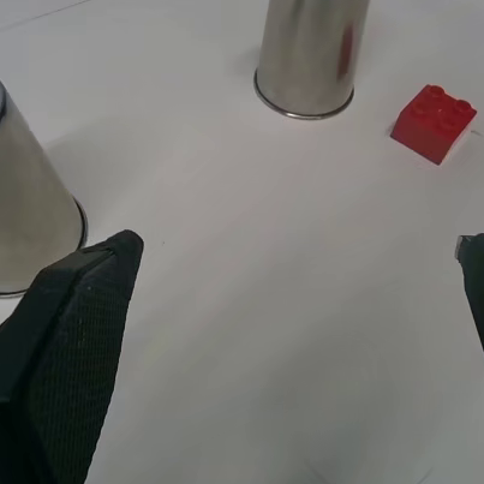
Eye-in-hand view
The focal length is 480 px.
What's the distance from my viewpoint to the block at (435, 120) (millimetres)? 253 mm, roughly.
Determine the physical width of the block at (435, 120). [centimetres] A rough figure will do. Just about 3 cm.
